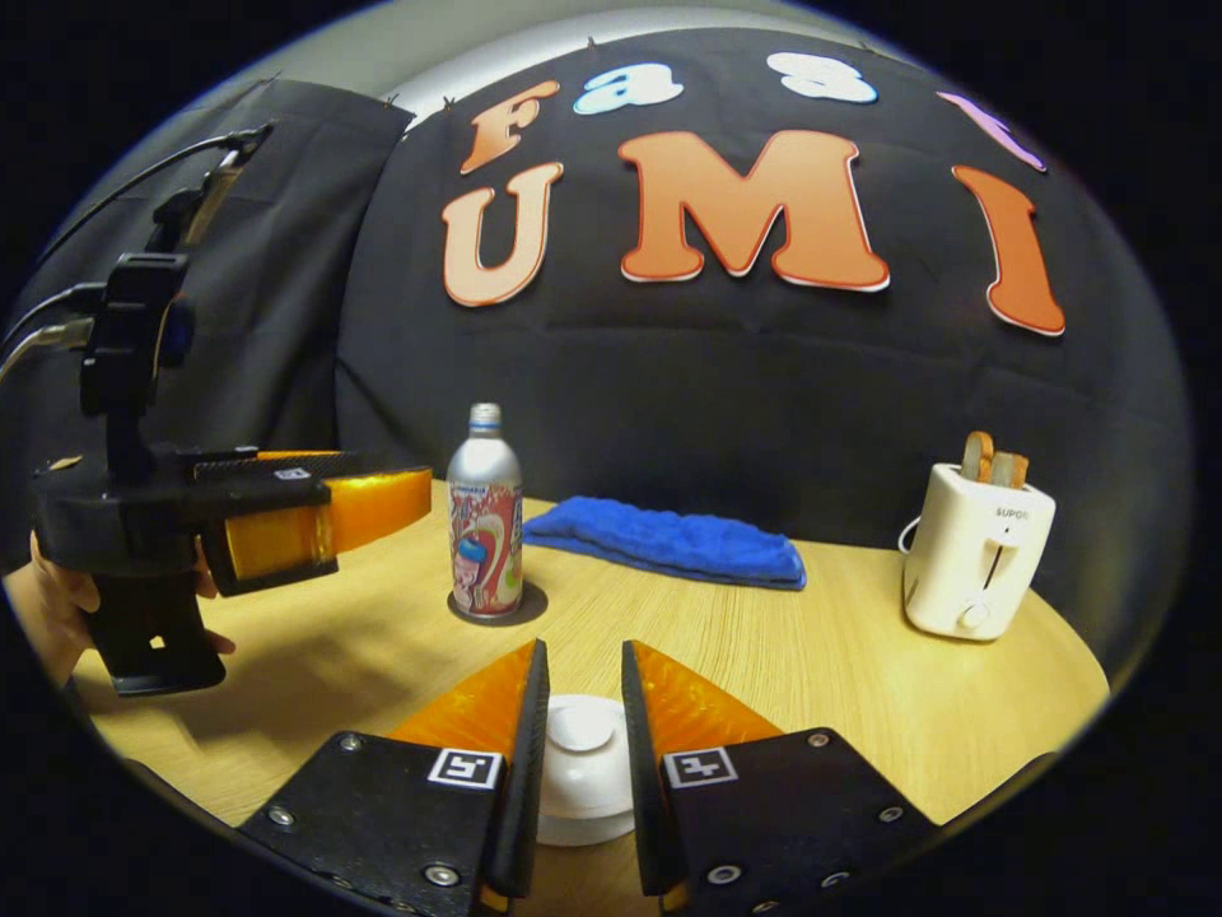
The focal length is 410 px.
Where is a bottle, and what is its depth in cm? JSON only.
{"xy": [483, 473], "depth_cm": 30.8}
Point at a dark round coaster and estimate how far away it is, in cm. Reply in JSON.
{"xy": [533, 600], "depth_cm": 38.1}
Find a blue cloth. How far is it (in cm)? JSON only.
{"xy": [709, 549], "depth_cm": 46.3}
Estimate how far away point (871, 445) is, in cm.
43.2
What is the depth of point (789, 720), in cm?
19.5
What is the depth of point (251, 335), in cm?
67.9
